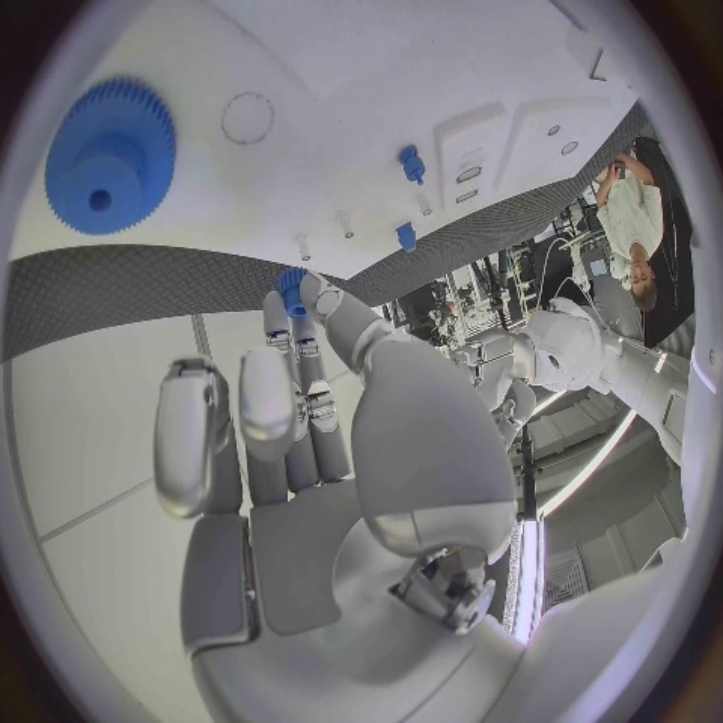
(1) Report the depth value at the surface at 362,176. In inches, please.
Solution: 5.0
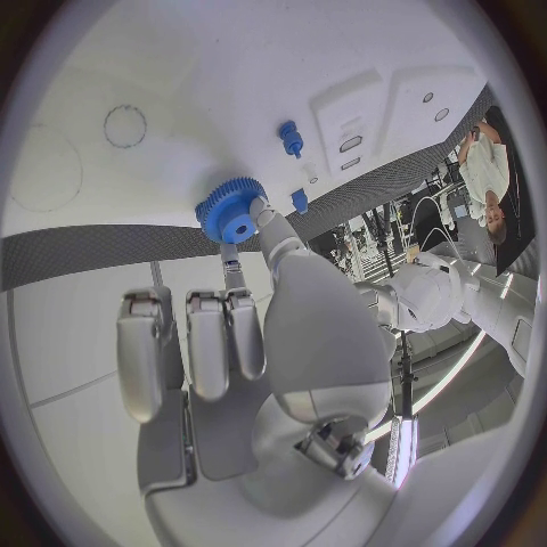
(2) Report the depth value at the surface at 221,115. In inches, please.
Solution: 2.8
